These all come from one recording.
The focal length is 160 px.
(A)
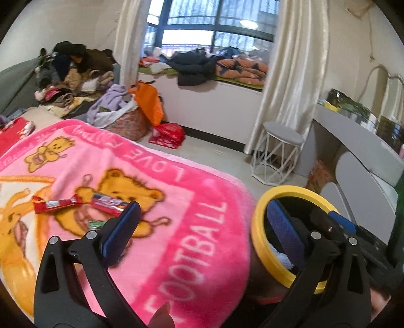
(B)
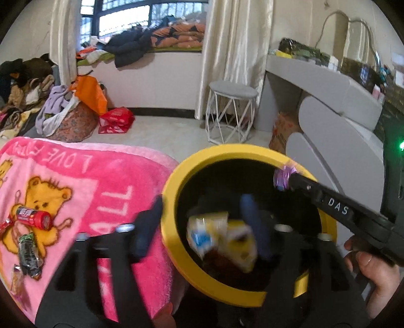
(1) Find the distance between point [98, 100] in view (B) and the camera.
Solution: Approximately 1125 millimeters.
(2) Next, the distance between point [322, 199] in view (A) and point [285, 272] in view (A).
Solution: ~255 millimeters
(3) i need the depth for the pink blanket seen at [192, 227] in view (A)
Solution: Close to 245 millimeters.
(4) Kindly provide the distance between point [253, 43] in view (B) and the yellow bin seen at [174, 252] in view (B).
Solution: Looks like 1302 millimeters.
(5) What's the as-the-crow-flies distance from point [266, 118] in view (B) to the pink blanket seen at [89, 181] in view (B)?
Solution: 1436 millimeters
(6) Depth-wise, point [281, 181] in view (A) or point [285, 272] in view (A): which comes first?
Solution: Point [285, 272] in view (A) is closer to the camera.
